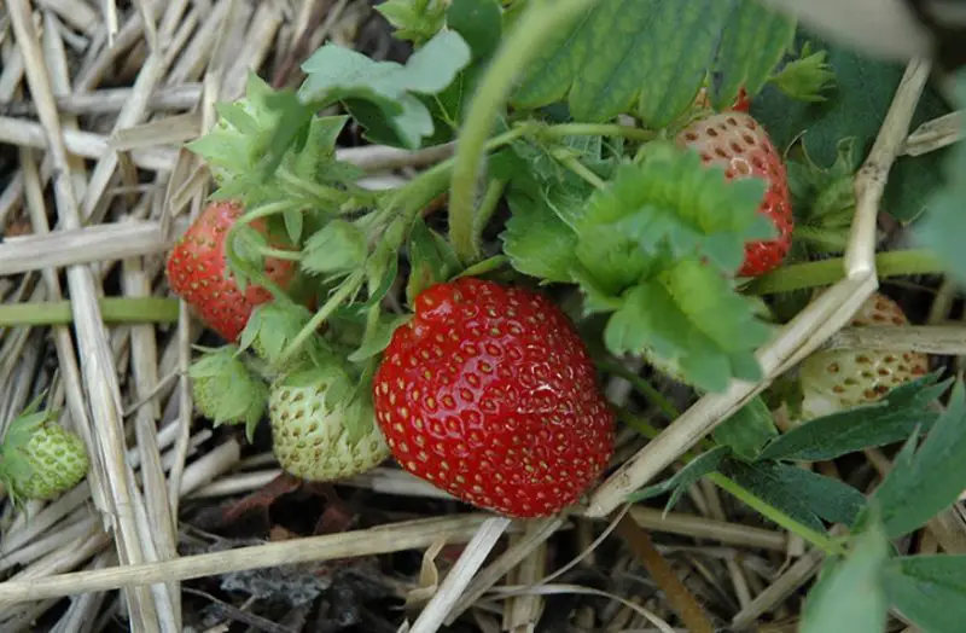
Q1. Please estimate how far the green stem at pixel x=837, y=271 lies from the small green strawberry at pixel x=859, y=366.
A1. 0.022 m

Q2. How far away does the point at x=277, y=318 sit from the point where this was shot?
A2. 0.239 m

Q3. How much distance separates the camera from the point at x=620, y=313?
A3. 0.206 m

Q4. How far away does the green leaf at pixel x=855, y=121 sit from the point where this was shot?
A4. 0.249 m

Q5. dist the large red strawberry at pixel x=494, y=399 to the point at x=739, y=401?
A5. 0.034 m

